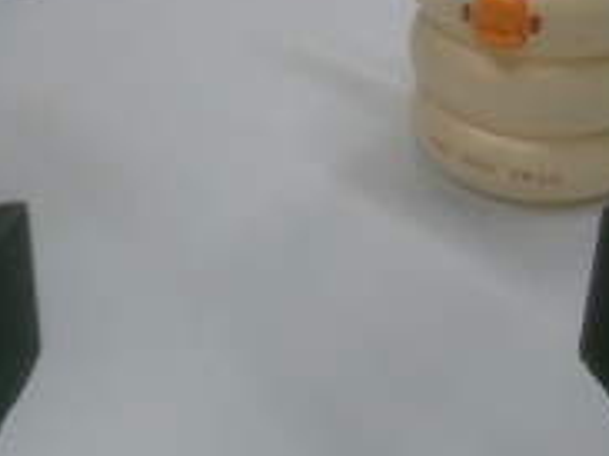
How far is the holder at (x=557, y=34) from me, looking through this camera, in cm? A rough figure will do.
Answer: 23 centimeters.
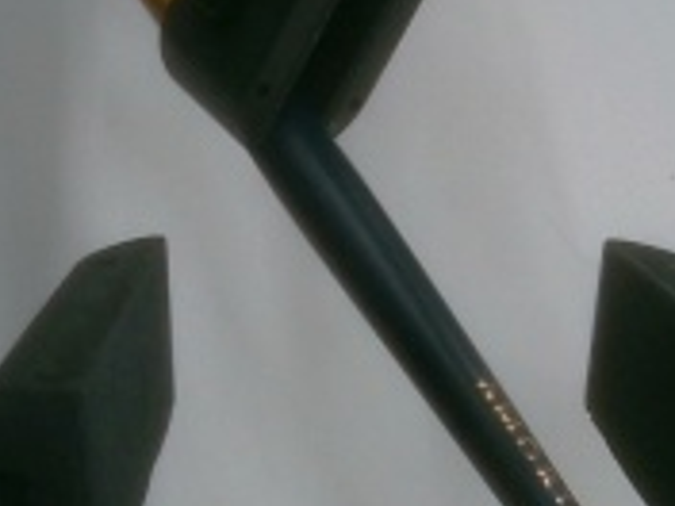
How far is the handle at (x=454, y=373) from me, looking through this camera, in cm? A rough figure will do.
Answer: 12 centimeters.
